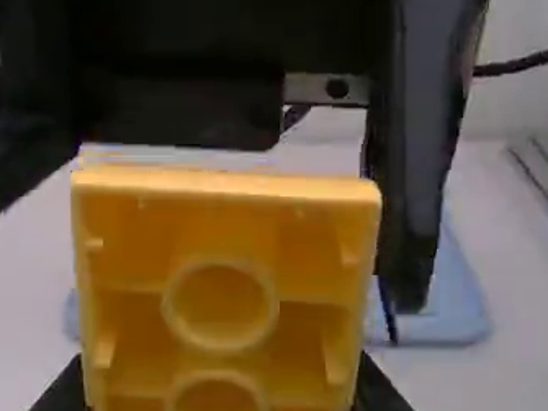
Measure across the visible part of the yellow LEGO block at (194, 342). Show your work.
Actual size ~ 3.1 cm
Edges: (84, 336), (359, 352)
Apparent size = sqrt((359 - 84)**2 + (352 - 336)**2) = 275 px
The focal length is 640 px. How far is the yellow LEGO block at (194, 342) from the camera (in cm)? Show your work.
Depth = focal length * actual size / apparent size = 640 * 3.1 / 275 = 7.2 cm
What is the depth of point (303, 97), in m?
0.161
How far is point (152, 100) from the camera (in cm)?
15.8
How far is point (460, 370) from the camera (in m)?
0.513
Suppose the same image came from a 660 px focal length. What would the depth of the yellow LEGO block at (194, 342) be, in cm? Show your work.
Depth = focal length * actual size / apparent size = 660 * 3.1 / 275 = 7.4 cm
